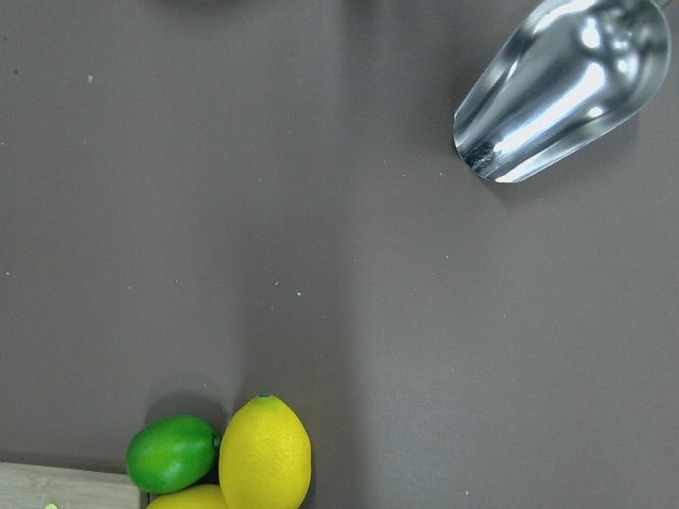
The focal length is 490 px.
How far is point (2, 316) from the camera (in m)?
0.418
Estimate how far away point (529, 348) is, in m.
0.372
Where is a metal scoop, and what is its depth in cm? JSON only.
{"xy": [584, 63], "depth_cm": 33.8}
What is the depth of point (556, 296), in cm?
37.0
